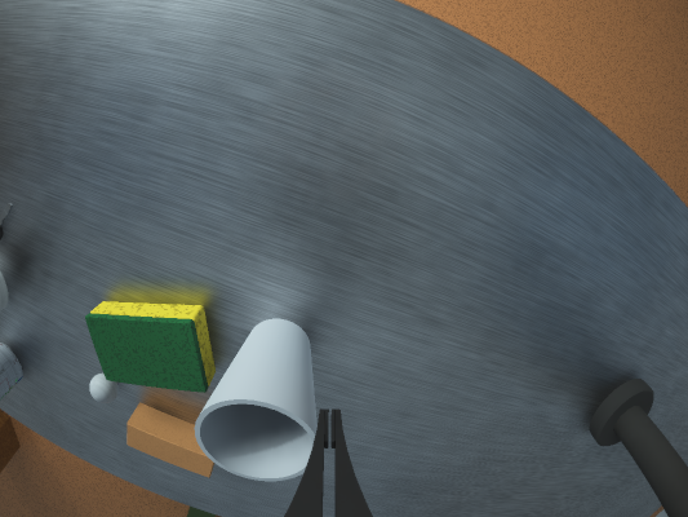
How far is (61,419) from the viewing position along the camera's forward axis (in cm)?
29.1

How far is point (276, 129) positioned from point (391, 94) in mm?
74

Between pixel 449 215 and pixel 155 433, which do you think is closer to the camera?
pixel 449 215

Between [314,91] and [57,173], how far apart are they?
0.673 ft

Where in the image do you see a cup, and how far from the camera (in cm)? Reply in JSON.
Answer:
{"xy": [260, 429], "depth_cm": 20.6}

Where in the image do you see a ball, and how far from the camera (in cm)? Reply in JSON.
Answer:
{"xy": [103, 389], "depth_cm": 24.4}

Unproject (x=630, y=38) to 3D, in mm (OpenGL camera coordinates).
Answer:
(913, 707, -710)

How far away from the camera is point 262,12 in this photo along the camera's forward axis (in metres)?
0.180

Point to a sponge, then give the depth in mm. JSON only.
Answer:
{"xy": [152, 344], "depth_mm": 223}

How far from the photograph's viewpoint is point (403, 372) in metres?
0.267

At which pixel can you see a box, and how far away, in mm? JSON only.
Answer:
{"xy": [167, 440], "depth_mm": 254}

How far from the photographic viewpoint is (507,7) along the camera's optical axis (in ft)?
2.331

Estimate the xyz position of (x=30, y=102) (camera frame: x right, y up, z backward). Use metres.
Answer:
(-0.247, 0.128, -0.183)

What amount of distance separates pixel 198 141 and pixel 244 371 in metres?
0.144

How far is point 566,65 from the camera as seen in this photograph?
759mm

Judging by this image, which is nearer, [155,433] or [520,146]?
[520,146]

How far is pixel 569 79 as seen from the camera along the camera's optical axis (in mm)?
772

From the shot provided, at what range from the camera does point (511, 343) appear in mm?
262

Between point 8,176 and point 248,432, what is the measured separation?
29.2cm

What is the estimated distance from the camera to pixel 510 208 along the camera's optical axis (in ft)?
0.739

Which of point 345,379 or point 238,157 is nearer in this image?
point 238,157
